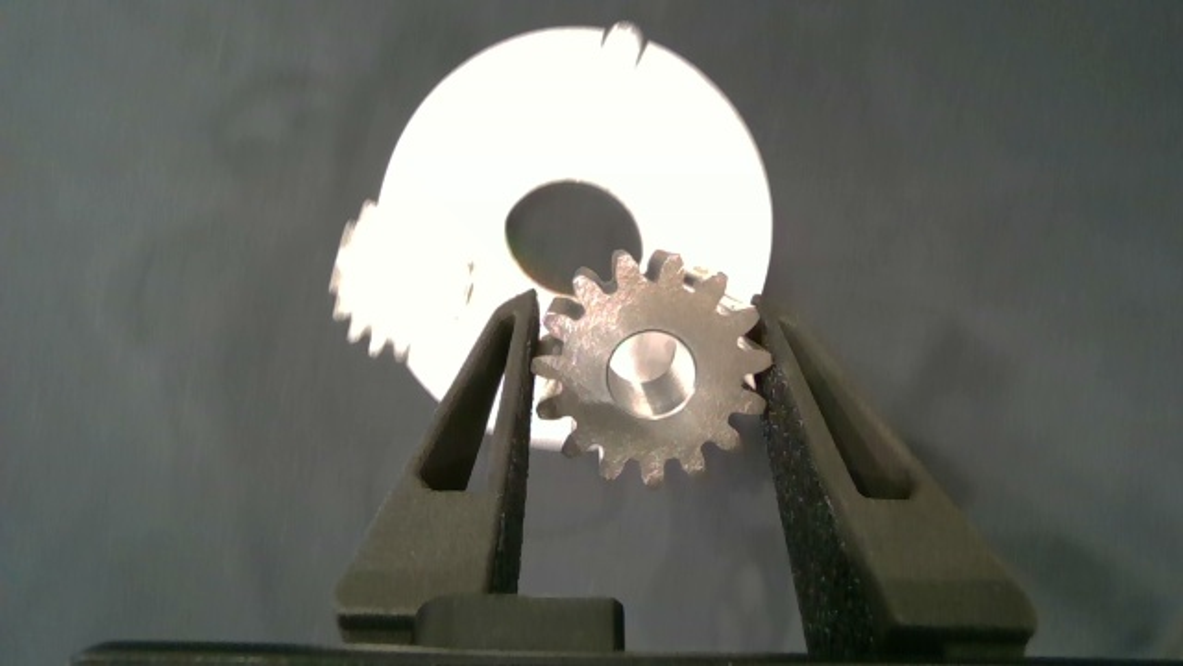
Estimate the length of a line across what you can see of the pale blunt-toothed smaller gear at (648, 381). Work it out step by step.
Actual size ~ 3.7 cm
Opposite edges: (636, 460), (670, 254)
Apparent size = sqrt((670 - 636)**2 + (460 - 254)**2) = 209 px
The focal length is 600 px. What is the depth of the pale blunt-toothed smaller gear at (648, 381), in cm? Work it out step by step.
Depth = focal length * actual size / apparent size = 600 * 3.7 / 209 = 10.6 cm
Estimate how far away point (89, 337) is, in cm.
21.5
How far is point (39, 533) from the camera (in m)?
0.21
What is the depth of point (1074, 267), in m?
0.23
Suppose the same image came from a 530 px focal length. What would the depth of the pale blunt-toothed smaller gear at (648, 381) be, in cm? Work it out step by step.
Depth = focal length * actual size / apparent size = 530 * 3.7 / 209 = 9.4 cm
